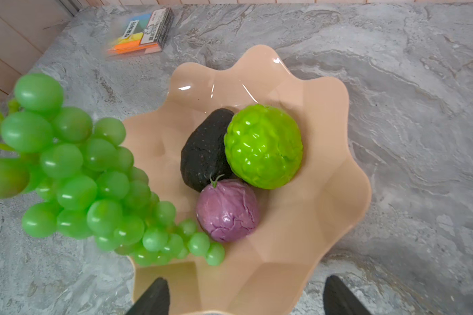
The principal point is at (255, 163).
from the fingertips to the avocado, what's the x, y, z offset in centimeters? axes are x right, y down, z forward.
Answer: (-4.3, -5.0, 13.2)
